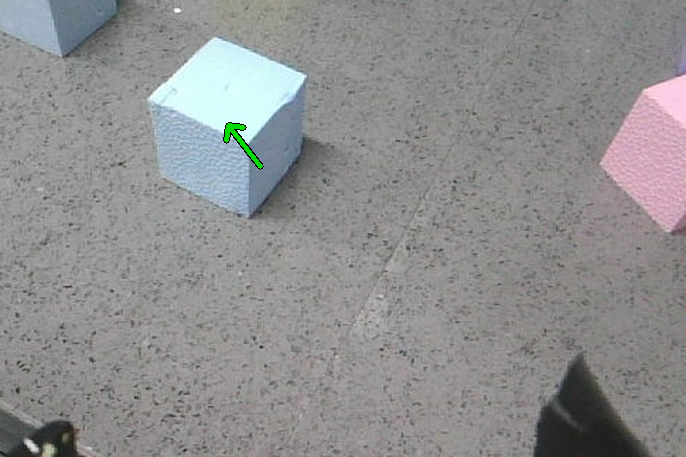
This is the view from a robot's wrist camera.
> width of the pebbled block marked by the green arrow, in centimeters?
Approximately 9.0cm
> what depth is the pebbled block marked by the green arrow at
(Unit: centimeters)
Approximately 34.7cm
